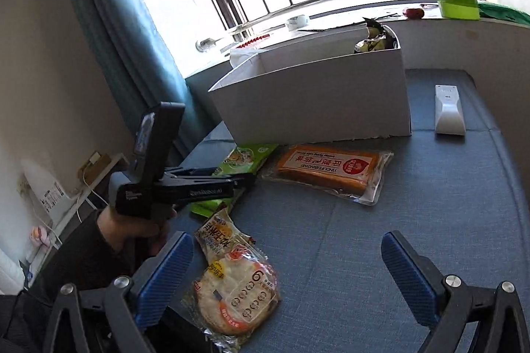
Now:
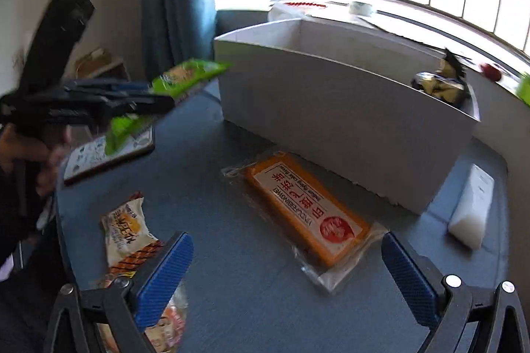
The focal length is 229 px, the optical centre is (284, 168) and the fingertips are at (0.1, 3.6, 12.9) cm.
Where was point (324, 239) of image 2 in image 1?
[350, 174]
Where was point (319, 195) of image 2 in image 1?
[332, 154]
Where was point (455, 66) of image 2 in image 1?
[376, 26]
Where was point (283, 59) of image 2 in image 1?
[264, 81]
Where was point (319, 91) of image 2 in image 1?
[296, 89]
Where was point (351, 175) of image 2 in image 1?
[348, 135]
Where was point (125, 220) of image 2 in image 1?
[217, 228]
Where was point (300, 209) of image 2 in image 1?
[324, 167]
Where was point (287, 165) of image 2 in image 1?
[302, 149]
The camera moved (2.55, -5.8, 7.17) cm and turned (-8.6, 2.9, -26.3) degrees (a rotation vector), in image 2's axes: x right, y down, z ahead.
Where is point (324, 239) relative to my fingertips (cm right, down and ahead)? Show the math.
Same point in image 1: (350, 174)
Lens distortion: small
With the camera's turn undone = (350, 174) rotated by (8.6, -2.9, 26.3) degrees = (336, 167)
Shift in y = 167 - 239 = -72 px
Pixels from centre = 167 - 168 = -1 px
Depth = (focal length · move down - pixels from centre · move ahead) / shift = (229 · (-5.8) - (-1) · 7.17) / (-72) = (-1328.2 - (-7.17)) / (-72) = -1321.03 / (-72) = 18.3 cm
Right of the camera ≈ 3.3 cm
Down from the camera ≈ 6.0 cm
Offset = (right, down, depth) - fingertips = (3.3, 6.0, 18.3) - (0.1, 3.6, 12.9) = (3.2, 2.4, 5.4) cm
If I closed now, would that point be between the fingertips? no
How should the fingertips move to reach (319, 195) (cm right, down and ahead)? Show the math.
Same point in image 1: (332, 154)
Lens distortion: small
With the camera's turn undone = (332, 154) rotated by (8.6, -2.9, 26.3) degrees = (330, 141)
Shift in y = 141 - 195 = -54 px
Pixels from centre = 141 - 168 = -27 px
Depth = (focal length · move down - pixels from centre · move ahead) / shift = (229 · (-5.8) - (-27) · 7.17) / (-54) = (-1328.2 - (-193.59)) / (-54) = -1134.61 / (-54) = 21.0 cm
Right of the camera = (x - centre x) · depth / focal length = (319 - 284) · 21.0 / 229 = 3.2 cm
Down from the camera = (y - centre y) · depth / focal length = (195 - 168) · 21.0 / 229 = 2.5 cm
Offset = (right, down, depth) - fingertips = (3.2, 2.5, 21.0) - (0.1, 3.6, 12.9) = (3.1, -1.1, 8.1) cm
If I closed now, would that point be between the fingertips? no
